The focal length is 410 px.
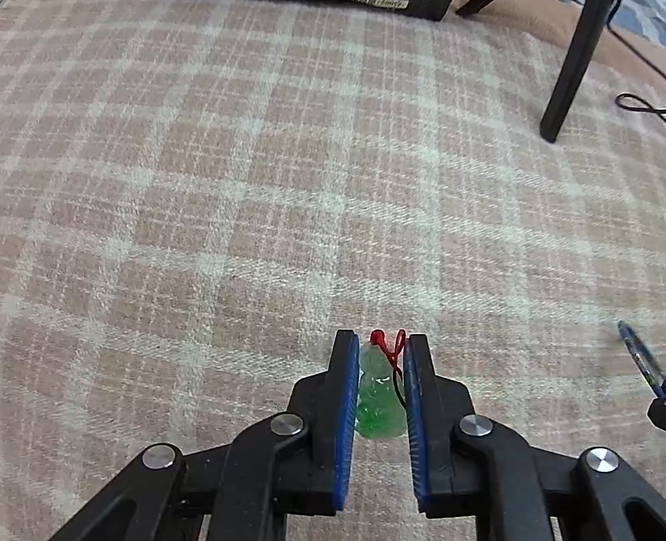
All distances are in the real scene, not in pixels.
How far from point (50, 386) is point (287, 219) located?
136mm

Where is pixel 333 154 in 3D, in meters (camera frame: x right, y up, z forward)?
(0.000, 0.059, 0.206)

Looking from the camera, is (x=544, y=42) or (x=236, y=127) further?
(x=544, y=42)

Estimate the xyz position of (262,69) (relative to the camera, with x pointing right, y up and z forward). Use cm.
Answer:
(-4.5, 11.9, 22.5)

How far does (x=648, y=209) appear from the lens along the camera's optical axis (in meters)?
0.22

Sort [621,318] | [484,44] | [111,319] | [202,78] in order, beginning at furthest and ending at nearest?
1. [484,44]
2. [202,78]
3. [621,318]
4. [111,319]

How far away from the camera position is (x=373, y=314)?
0.583 feet

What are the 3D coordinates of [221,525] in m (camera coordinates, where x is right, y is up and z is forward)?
(-0.019, -0.041, 0.056)

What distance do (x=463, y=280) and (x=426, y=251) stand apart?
2.2 centimetres

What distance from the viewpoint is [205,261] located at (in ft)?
0.58

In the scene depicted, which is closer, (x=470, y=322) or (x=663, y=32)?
(x=470, y=322)

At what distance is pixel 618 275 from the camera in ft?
0.66

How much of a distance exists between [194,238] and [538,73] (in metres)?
0.27

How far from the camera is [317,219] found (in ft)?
0.63

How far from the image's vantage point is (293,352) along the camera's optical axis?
16.9cm

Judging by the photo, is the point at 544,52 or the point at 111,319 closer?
the point at 111,319

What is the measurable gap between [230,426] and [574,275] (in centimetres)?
18.5

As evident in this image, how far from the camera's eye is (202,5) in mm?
244

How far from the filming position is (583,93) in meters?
0.26

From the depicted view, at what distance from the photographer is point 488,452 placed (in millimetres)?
71

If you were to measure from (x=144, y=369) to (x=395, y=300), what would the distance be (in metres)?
0.11

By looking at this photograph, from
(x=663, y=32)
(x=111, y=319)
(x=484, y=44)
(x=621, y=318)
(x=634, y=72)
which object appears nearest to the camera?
(x=111, y=319)

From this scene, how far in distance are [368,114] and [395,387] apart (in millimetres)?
158
